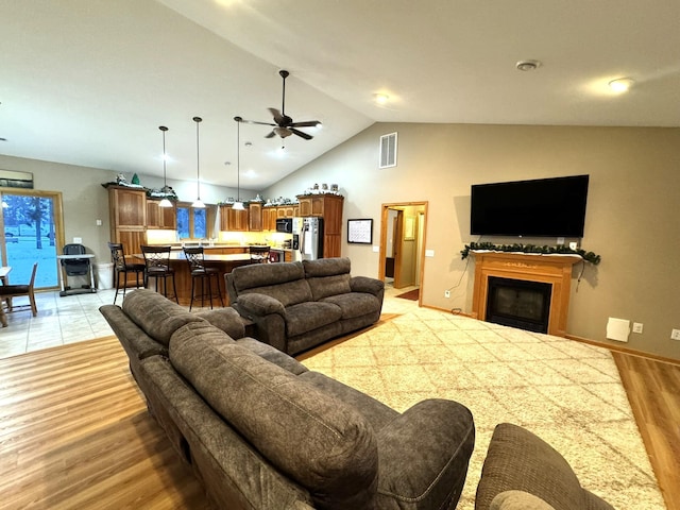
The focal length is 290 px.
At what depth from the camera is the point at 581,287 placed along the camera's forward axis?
3.97m

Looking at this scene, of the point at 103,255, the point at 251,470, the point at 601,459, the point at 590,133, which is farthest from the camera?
the point at 103,255

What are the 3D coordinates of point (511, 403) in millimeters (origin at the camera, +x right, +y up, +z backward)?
(1457, -1258, -2439)

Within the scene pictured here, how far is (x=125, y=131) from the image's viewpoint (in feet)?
17.1

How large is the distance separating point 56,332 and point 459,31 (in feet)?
18.8

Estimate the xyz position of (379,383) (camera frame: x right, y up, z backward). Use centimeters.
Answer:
(38, -121, -271)

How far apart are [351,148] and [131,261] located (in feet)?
19.0

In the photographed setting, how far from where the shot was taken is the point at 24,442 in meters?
1.88

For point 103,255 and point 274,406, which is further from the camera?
point 103,255

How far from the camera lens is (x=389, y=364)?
3.06 metres

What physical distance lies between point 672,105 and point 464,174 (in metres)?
2.37

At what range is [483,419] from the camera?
2229 mm

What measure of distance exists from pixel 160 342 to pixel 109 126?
5.46 metres

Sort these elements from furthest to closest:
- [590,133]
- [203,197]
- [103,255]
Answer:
1. [203,197]
2. [103,255]
3. [590,133]

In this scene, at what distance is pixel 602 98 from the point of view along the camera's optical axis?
297 cm

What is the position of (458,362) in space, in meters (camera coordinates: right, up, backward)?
(1.30, -1.19, -3.16)

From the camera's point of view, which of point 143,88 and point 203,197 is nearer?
point 143,88

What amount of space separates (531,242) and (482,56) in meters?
2.83

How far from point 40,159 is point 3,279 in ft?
9.41

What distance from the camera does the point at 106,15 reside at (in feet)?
9.69

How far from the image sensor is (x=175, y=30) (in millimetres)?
3260

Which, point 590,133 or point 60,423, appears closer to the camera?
point 60,423

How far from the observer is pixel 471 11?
2.15 metres
